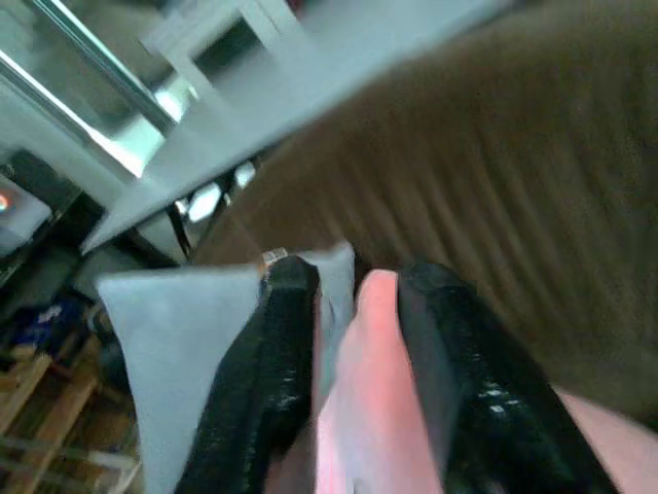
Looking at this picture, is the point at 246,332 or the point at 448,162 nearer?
the point at 246,332

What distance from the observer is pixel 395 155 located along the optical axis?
0.402 meters

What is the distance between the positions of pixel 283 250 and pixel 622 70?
35.7cm

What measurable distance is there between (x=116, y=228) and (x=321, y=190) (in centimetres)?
55.7

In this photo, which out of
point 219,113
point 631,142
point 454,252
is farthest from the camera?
point 219,113

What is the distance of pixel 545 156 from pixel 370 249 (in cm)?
18.3

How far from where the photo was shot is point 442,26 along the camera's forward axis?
454 mm

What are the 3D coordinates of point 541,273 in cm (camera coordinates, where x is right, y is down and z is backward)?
(18.4, 2.5, -36.2)

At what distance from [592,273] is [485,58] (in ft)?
0.659

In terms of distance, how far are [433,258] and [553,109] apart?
0.538 ft

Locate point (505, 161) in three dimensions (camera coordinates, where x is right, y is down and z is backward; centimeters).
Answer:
(14.7, -7.0, -34.8)

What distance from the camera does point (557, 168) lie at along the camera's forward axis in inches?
12.78

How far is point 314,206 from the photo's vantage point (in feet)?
1.497

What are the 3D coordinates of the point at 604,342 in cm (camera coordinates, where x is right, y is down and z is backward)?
(24.0, 8.5, -36.3)

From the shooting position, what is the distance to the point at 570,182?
32.2 centimetres

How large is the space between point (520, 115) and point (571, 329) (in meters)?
0.194

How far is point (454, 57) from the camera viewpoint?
37.9 centimetres

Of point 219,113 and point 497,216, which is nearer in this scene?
point 497,216

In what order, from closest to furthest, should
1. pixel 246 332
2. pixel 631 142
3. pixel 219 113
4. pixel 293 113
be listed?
pixel 246 332
pixel 631 142
pixel 293 113
pixel 219 113

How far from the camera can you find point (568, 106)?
1.022 ft

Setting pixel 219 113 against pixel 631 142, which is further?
pixel 219 113

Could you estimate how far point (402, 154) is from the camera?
0.399 metres

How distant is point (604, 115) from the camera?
298 mm
